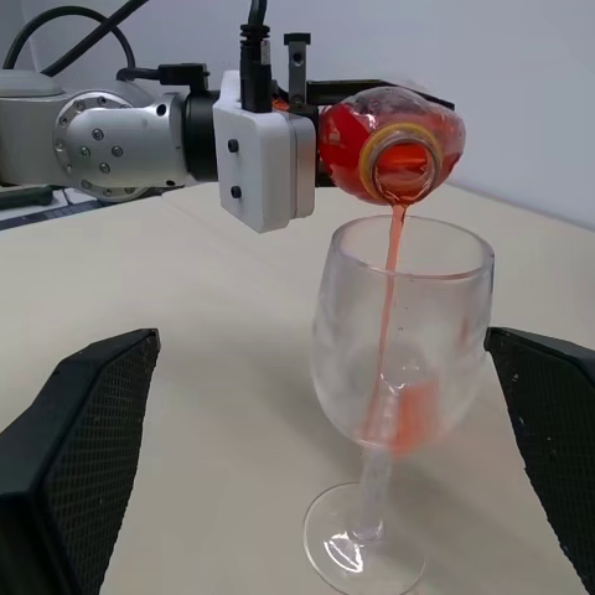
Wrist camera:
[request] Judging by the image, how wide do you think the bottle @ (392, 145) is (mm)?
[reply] About 60 mm
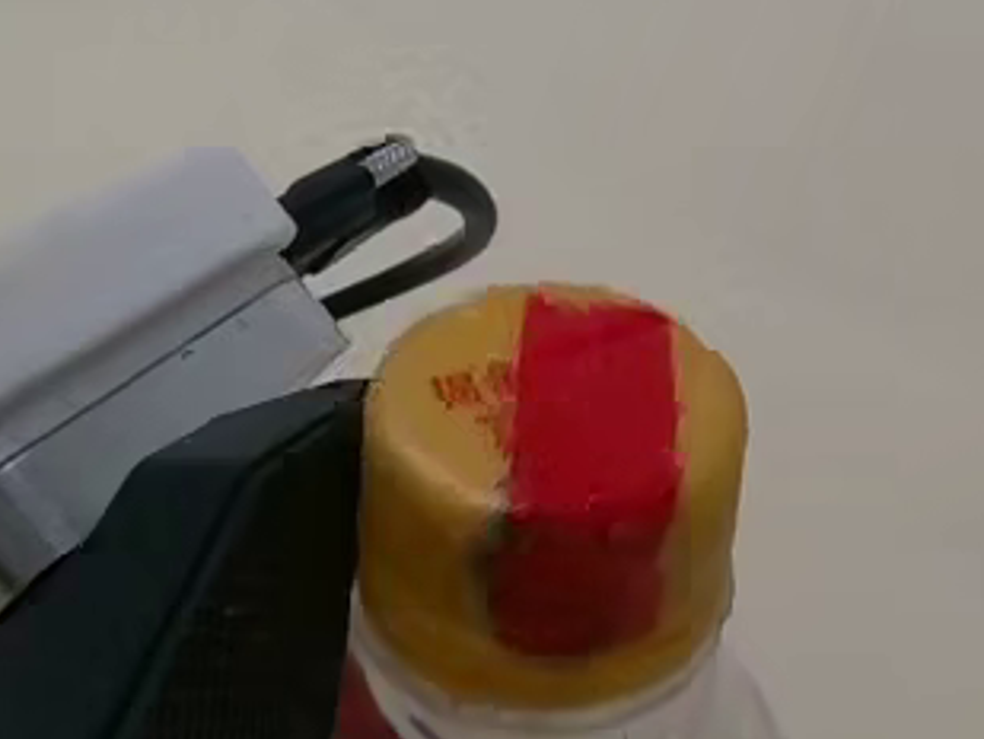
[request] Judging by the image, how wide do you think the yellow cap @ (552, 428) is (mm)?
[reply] About 27 mm
